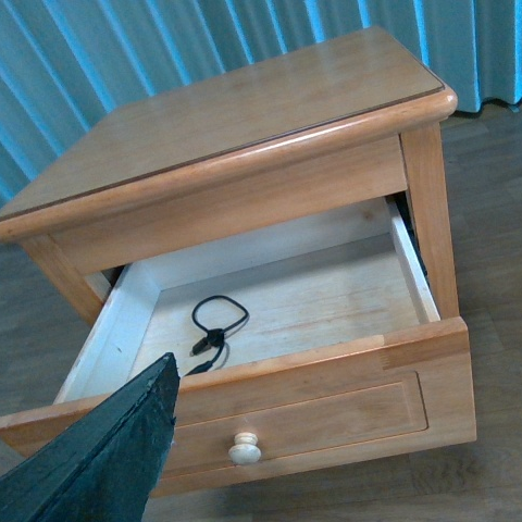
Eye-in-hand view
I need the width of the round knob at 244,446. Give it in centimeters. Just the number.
2.2
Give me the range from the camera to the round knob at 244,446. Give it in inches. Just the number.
13.1
